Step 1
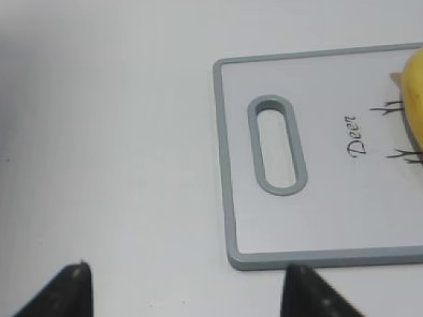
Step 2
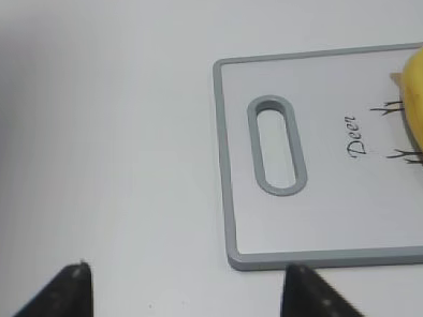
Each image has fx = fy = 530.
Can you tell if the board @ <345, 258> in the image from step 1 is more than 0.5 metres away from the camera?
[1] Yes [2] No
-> [2] No
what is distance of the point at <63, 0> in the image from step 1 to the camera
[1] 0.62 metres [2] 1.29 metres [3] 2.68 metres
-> [1] 0.62 metres
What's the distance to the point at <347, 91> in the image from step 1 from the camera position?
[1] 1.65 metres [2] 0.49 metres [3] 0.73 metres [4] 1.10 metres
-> [2] 0.49 metres
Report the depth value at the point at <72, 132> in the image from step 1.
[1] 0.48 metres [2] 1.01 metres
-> [1] 0.48 metres
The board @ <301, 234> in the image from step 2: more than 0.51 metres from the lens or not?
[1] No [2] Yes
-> [1] No
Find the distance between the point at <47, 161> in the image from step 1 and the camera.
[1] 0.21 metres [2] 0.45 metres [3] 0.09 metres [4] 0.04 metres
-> [2] 0.45 metres
